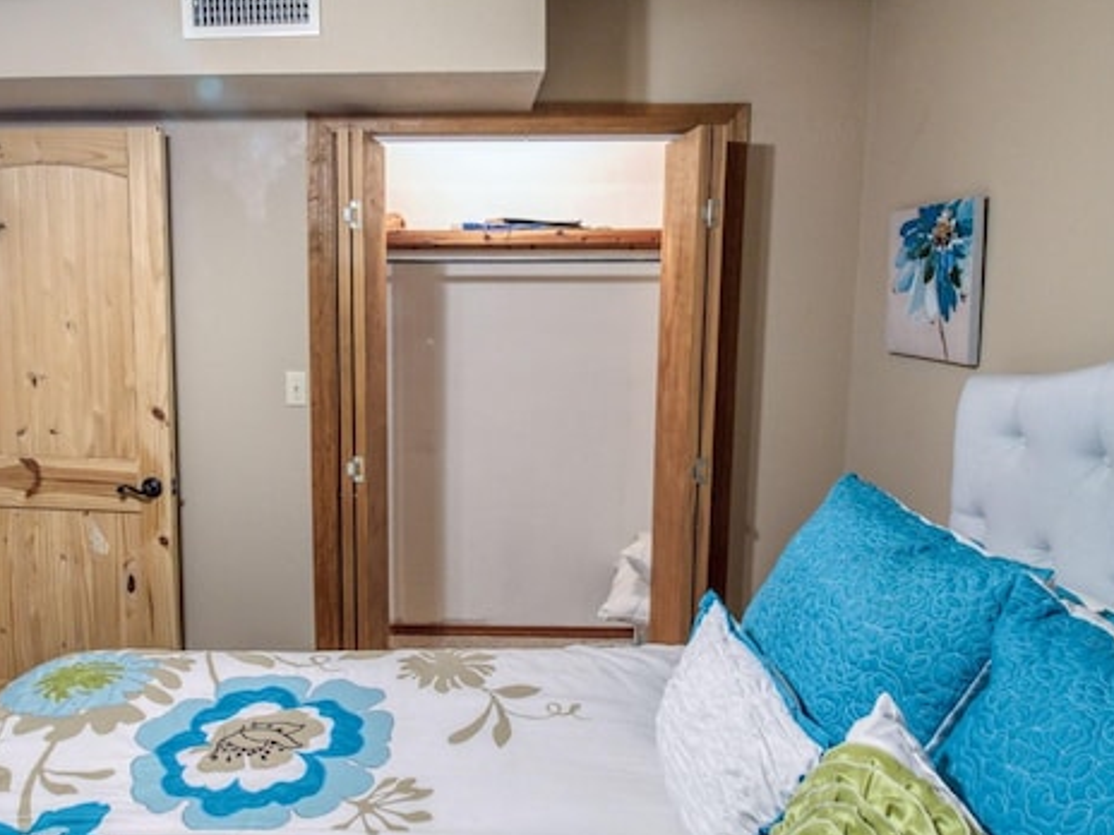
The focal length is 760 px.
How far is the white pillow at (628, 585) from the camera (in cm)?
302.5
